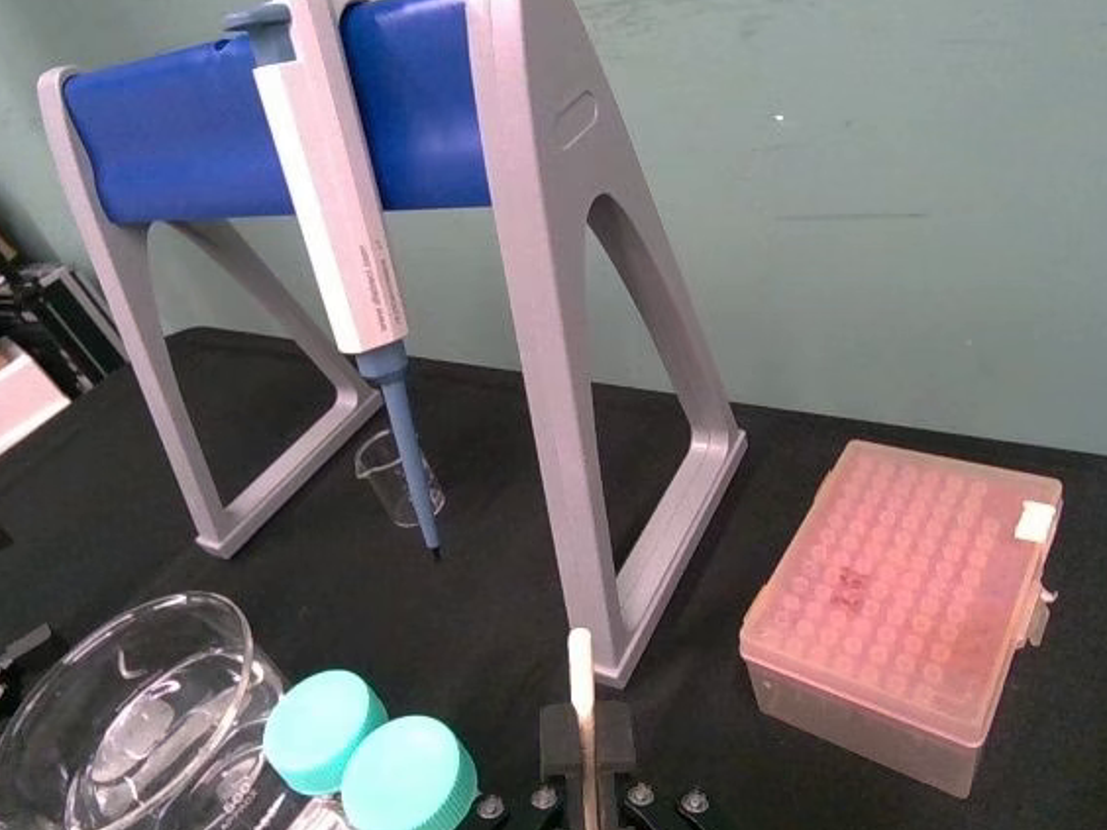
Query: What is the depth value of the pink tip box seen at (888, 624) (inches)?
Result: 10.9
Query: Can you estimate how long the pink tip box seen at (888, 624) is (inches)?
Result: 4.8
